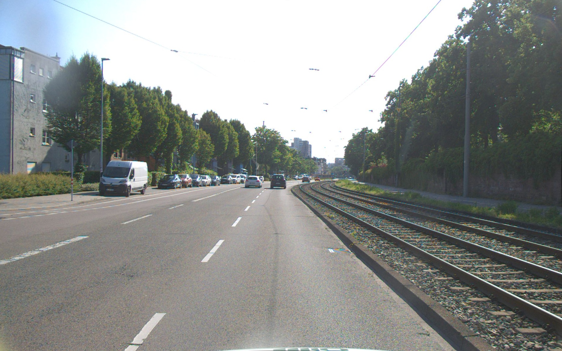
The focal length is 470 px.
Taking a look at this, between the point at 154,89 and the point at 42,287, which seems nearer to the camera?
the point at 42,287

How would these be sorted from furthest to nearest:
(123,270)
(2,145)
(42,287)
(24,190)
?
(2,145), (24,190), (123,270), (42,287)

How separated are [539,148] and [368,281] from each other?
2065 cm

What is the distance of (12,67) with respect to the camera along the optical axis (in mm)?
38398

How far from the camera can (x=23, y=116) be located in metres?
39.6

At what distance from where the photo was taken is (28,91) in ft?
132

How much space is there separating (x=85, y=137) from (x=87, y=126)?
1080 millimetres

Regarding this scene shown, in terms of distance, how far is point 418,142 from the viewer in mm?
61546

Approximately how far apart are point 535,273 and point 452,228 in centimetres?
703

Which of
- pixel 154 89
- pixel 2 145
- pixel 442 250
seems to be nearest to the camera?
pixel 442 250

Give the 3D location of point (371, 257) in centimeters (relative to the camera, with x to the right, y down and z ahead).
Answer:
(158, 150, 876)

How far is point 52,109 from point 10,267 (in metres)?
32.4

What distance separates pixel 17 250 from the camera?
379 inches

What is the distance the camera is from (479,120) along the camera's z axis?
120ft

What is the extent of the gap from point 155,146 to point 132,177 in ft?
62.6

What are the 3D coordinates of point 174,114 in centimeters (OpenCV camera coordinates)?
(-1396, -696, 5918)

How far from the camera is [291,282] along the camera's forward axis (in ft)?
22.5

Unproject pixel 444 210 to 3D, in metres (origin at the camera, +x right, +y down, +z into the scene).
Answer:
(7.70, 1.73, 22.85)

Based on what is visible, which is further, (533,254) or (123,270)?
(533,254)

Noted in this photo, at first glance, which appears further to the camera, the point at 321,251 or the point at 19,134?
the point at 19,134

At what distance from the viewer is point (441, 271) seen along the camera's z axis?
8.20 meters

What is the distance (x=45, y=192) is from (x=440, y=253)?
2661cm

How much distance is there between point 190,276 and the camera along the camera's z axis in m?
7.19
